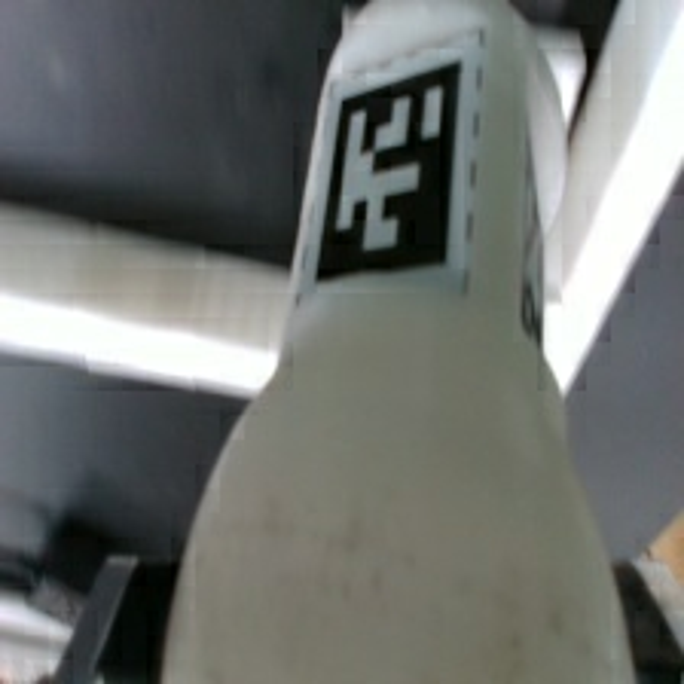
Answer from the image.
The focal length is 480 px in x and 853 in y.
The picture puts the point at (172,218) at a depth of 8.7in.
The camera depth at the point at (132,407) is 11.5in.
The point at (209,50) has a depth from the camera of 7.2in.
From the lens, the point at (53,453) is about 12.6in away.
Looking through the camera, the point at (621,322) is about 9.5in away.
The Euclidean distance from the point at (209,50) to the point at (172,218) measures 2.2in.
Seen from the camera, the point at (50,129) lies at a depth of 7.9in.
